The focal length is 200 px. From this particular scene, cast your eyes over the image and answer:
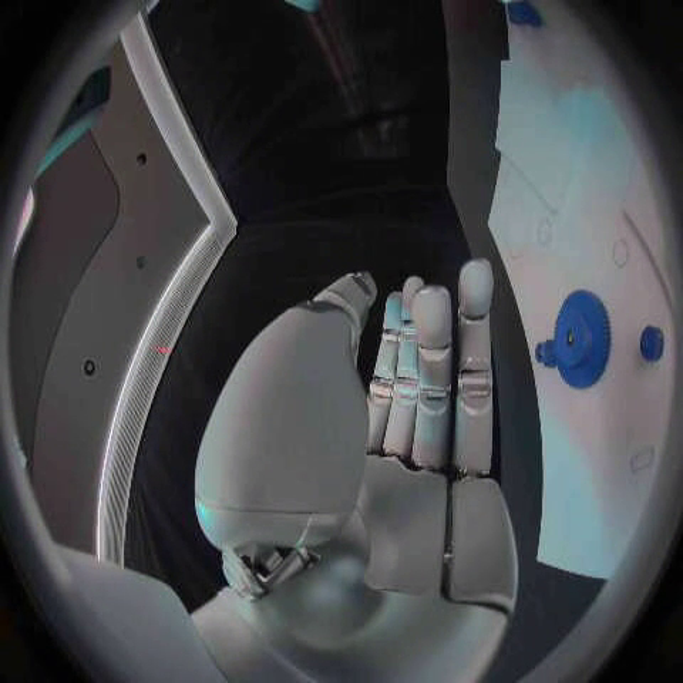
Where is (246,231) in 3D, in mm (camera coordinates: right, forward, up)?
(-781, 1348, 719)

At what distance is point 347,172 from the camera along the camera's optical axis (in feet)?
2.955

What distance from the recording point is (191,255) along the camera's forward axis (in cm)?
116.2

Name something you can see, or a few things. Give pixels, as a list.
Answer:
- blue gear [581, 337]

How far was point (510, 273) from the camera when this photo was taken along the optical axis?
19.5 cm

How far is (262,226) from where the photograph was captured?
50.24 inches

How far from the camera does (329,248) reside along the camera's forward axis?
0.963m

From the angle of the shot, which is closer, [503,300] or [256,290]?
[503,300]

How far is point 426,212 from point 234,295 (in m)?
1.175

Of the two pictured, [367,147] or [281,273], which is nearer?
[367,147]

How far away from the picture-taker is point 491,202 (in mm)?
227

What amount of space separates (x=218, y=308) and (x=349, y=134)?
1124 mm

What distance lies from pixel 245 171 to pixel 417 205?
114.8 cm

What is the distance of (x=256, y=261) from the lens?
113.6 centimetres

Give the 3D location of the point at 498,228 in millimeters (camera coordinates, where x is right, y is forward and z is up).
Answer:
(239, 216, 139)

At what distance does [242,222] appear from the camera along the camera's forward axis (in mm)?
1442

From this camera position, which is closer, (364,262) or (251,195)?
(364,262)

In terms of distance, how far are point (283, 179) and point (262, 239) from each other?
362mm
